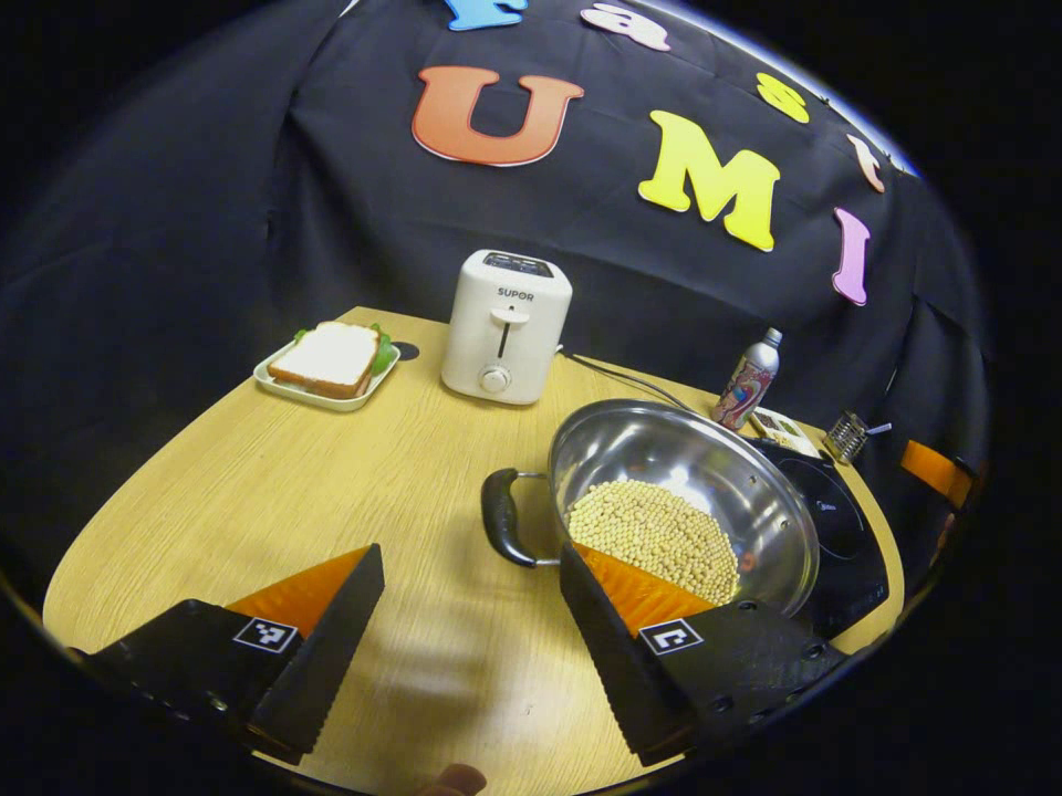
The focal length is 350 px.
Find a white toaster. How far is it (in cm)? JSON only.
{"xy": [511, 289], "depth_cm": 31.3}
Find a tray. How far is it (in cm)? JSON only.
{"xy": [344, 405], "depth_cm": 31.0}
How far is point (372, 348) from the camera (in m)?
0.362
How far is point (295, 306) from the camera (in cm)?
60.8
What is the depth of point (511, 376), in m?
0.361
